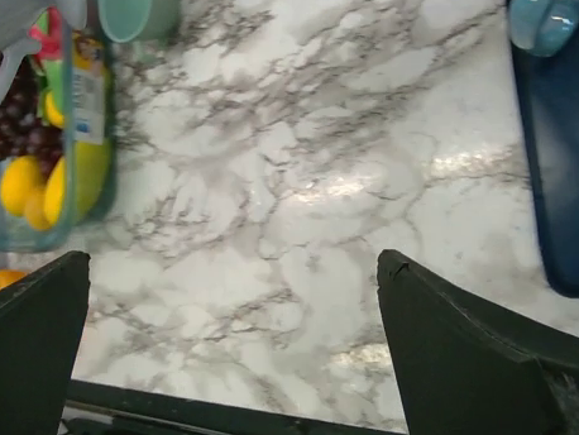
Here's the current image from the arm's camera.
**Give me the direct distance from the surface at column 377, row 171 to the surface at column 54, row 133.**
Straight line: 16.3 inches.

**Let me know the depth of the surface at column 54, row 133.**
Its depth is about 23.5 inches.

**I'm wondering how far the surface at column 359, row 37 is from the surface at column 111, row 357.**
approx 18.8 inches

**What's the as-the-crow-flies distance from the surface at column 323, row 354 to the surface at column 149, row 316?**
Roughly 9.1 inches in a straight line.

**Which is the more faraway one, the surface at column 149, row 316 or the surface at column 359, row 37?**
It would be the surface at column 149, row 316.

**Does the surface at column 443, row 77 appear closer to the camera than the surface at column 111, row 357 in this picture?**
yes

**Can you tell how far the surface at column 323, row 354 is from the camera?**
Close to 17.7 inches.

